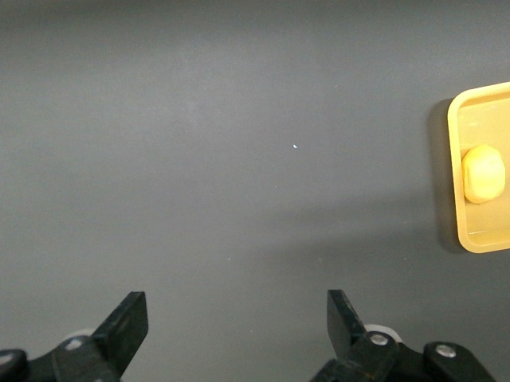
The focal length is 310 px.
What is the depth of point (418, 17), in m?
0.476
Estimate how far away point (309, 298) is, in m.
0.558
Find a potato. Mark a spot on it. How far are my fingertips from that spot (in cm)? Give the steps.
Where the fingertips would meet: at (238, 311), depth ≈ 16.4 cm
Potato: at (483, 173), depth ≈ 46.1 cm
Forward = object depth - fingertip depth = 46.1 - 16.4 = 29.7 cm
Right of the fingertips ≈ 35.1 cm
Down from the fingertips ≈ -9.3 cm
Total distance = √(forward² + right² + down²) = √(29.7² + 35.1² + (-9.3)²) = 46.9 cm
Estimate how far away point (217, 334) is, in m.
0.575
